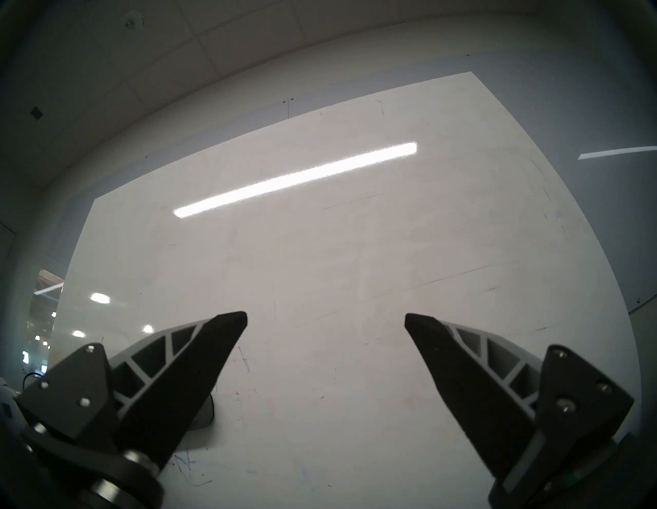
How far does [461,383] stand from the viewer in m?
0.072

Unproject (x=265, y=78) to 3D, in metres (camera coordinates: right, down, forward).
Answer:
(-0.368, -1.058, 1.445)

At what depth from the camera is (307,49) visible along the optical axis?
149.5 centimetres

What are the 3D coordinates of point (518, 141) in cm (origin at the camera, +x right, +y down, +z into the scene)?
(34.7, -19.3, 39.5)

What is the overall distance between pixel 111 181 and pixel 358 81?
5.478 feet

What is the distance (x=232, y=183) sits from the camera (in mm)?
546

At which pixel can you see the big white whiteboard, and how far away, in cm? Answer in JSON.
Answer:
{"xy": [319, 248], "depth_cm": 40.7}

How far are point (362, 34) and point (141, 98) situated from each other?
164.6 centimetres

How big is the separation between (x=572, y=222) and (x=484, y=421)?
16.17 inches

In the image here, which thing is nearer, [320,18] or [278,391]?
[278,391]

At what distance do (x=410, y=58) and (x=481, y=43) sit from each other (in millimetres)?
429

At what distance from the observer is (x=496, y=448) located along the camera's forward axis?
2.17 inches

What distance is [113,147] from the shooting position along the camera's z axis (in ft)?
5.720

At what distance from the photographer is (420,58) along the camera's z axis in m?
1.136

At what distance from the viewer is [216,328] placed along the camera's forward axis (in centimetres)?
8.9

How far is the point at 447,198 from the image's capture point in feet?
1.260

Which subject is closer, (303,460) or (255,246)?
(303,460)

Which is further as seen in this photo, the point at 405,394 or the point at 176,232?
the point at 176,232
